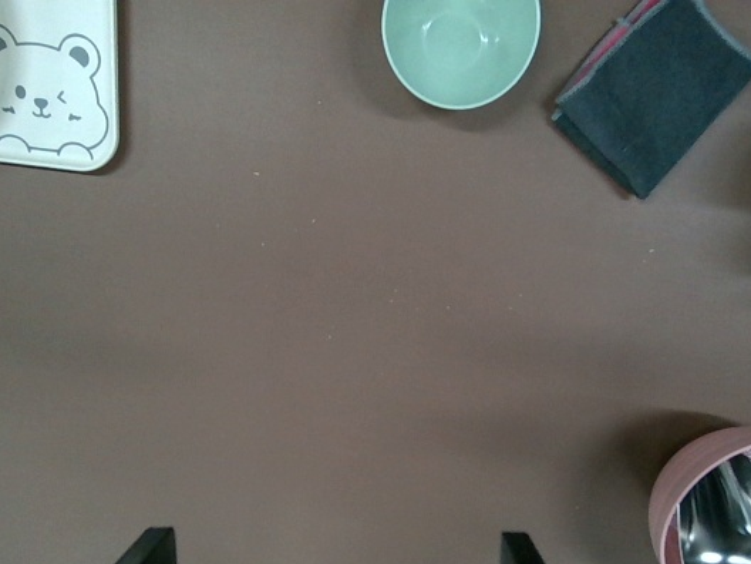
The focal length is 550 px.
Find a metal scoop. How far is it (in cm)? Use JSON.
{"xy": [737, 547], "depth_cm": 51.0}
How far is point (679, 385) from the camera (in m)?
0.550
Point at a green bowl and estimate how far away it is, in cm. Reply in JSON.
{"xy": [458, 53], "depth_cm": 45.8}
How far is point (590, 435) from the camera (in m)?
0.566
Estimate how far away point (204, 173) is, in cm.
49.7
